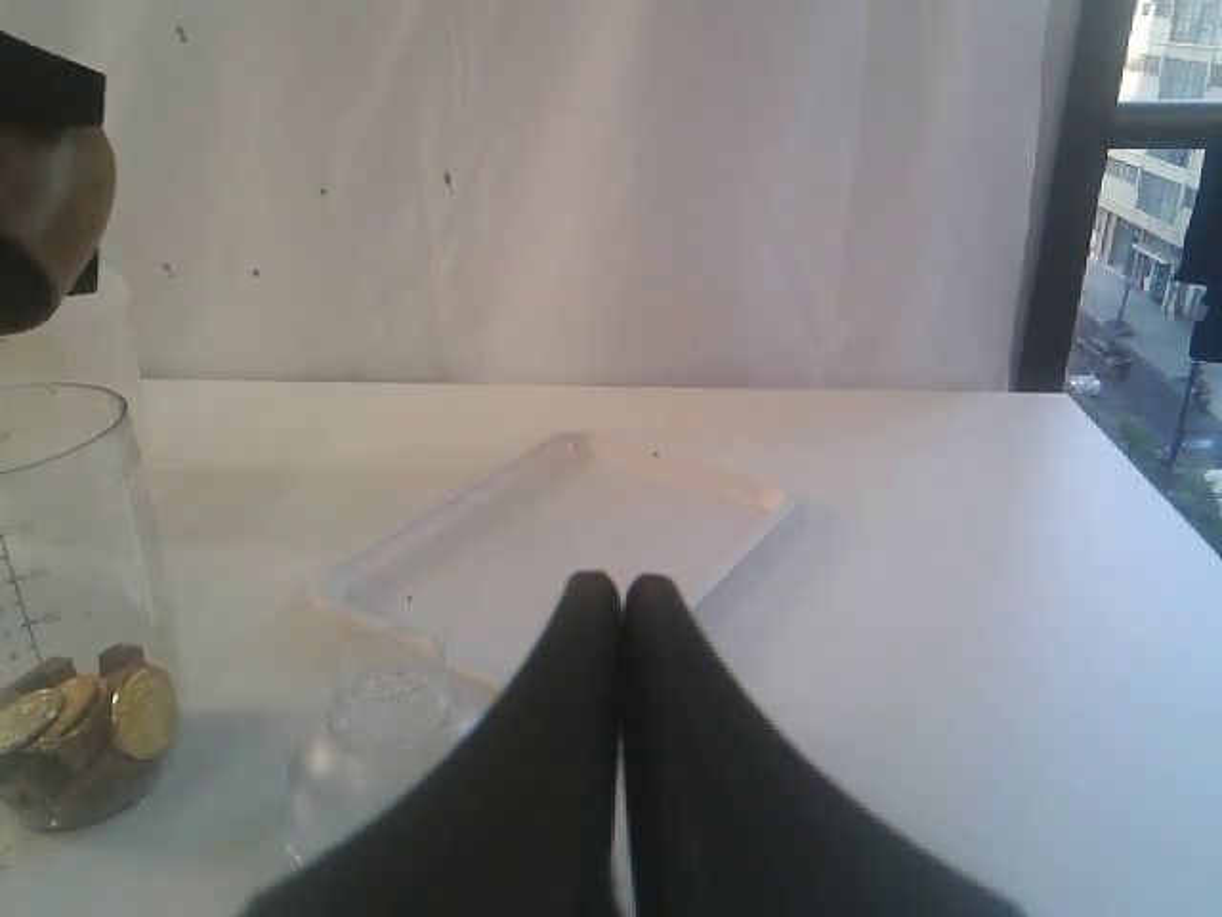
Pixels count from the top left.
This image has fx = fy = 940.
If this photo were cut into a left photo and a right photo, which one, left or right, would the measuring cup mostly be missing from? right
If I poke the gold embossed disc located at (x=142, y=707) on its right side, will it slide toward the centre of the photo? no
